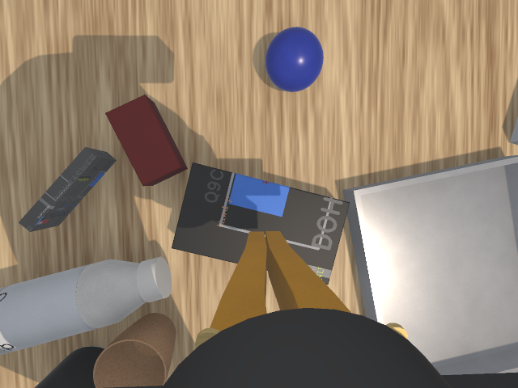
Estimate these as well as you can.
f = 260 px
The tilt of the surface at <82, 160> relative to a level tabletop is 0°.
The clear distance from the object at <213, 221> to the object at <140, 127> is 0.008 metres.
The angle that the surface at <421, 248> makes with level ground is 0°.
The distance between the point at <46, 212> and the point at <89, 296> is 0.067 metres.
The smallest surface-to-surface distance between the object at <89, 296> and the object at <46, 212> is 0.034 metres.
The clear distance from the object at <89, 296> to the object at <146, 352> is 0.007 metres.
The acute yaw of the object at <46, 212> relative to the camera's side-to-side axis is 49°.
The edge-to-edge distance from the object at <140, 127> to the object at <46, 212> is 0.016 metres.
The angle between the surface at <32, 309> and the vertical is 71°.
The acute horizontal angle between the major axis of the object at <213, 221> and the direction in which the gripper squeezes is 14°.
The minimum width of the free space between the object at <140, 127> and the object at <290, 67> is 0.088 metres.
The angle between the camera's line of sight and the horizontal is 86°.
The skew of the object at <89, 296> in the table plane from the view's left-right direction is 14°.
